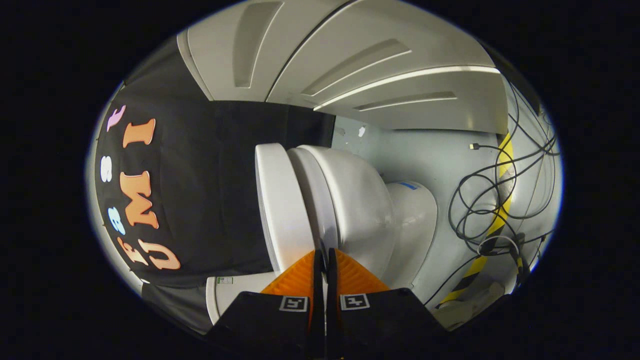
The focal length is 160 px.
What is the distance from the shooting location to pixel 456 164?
20.9 cm

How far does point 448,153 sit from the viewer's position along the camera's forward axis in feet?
0.73

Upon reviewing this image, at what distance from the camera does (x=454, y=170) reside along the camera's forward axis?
21.5 cm

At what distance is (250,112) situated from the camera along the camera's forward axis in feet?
1.75
